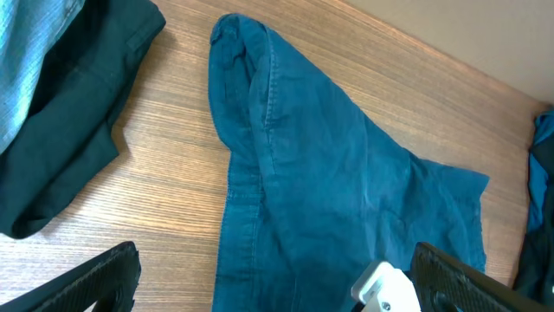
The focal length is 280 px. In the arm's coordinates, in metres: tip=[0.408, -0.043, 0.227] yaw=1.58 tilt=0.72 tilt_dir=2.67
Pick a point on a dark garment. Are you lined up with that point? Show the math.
Dark garment: at (61, 131)
Going straight down, the gripper lands at: (196, 219)
Gap right in the picture ≈ -0.123 m
Gap up in the picture ≈ 0.079 m
Picture right, in the arm's axes = (cos(yaw), sin(yaw)) = (cos(1.58), sin(1.58)) = (-0.009, 1.000)
Picture up, in the arm's axes = (-sin(yaw), cos(yaw)) = (-1.000, -0.009)
Move = gap right · picture right + gap up · picture up = -0.123 · (-0.009, 1.000) + 0.079 · (-1.000, -0.009) = (-0.078, -0.124) m
Target = tip + move = (0.408, -0.043) + (-0.078, -0.124) = (0.330, -0.167) m
Length of the move = √((-0.078)² + (-0.124)²) = 0.146 m
Lined up (within 0.02 m)? 0.146 ≥ 0.02, so no
